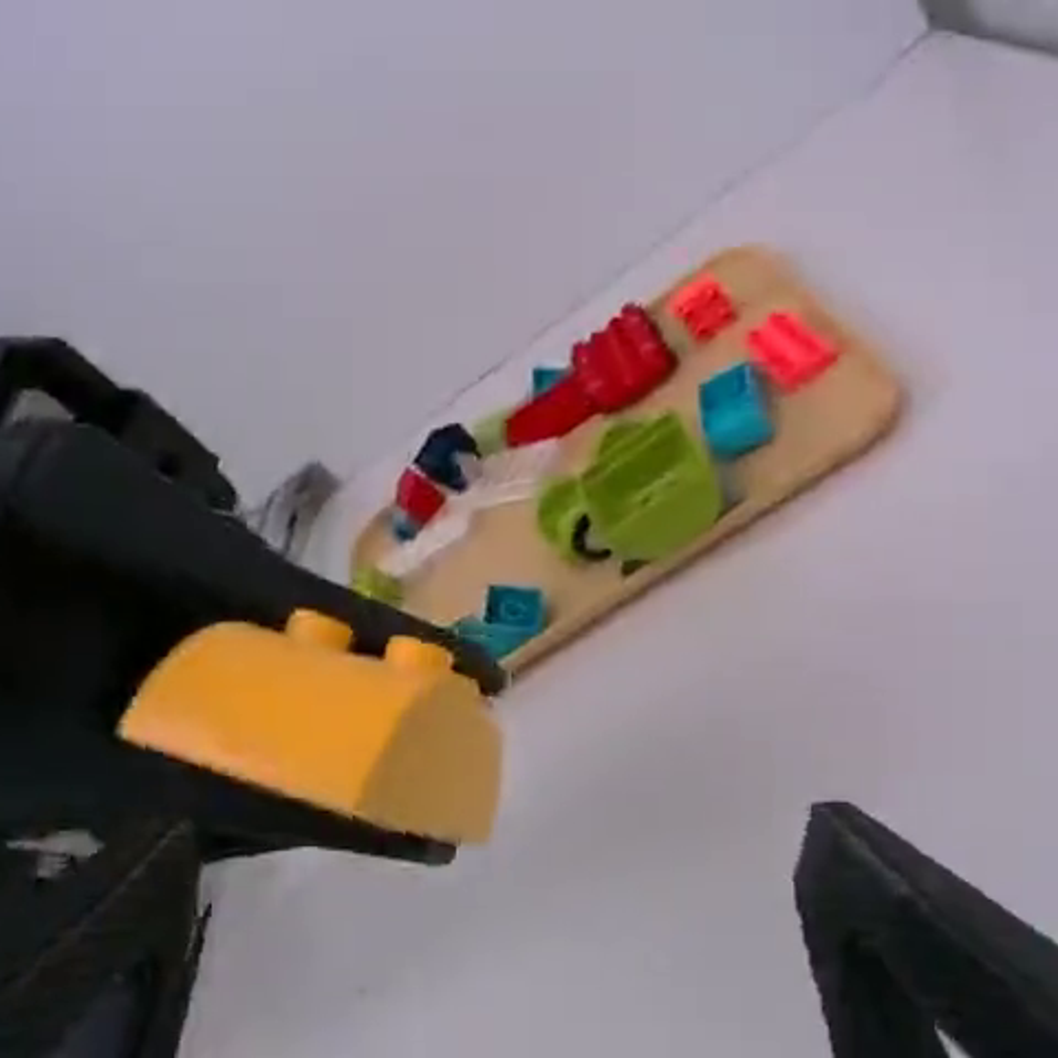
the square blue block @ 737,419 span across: 3.5 centimeters.
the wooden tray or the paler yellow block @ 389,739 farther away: The wooden tray.
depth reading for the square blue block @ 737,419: 45.6 centimeters.
